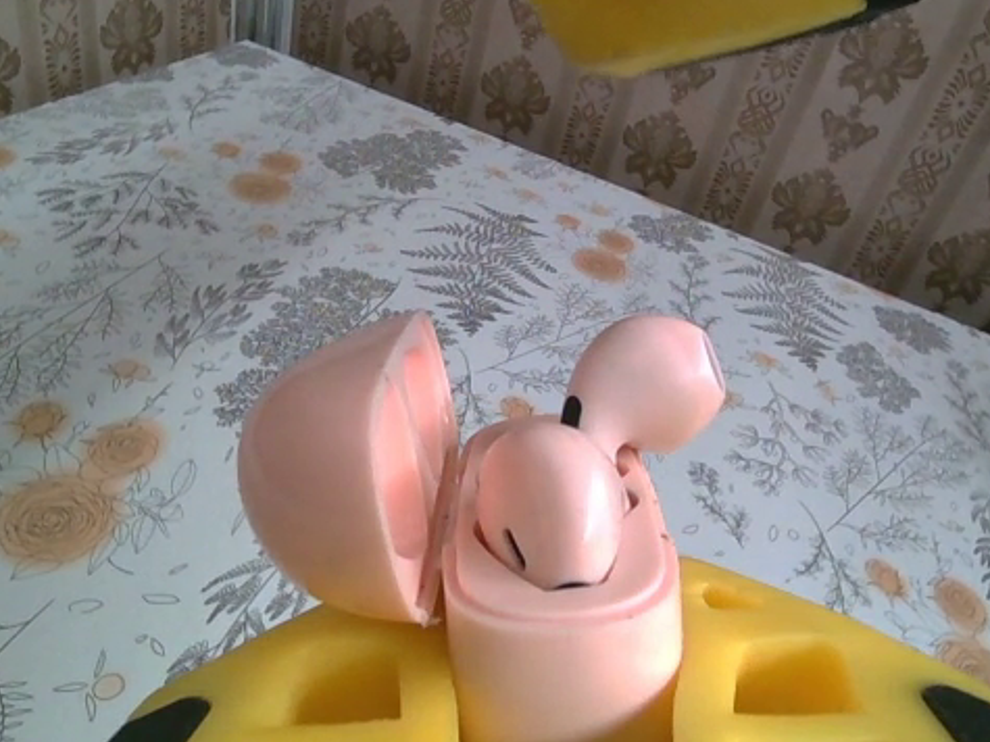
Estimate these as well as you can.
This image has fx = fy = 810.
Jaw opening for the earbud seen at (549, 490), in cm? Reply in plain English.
1.2 cm, roughly.
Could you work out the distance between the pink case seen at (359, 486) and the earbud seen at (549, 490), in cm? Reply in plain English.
~1.5 cm
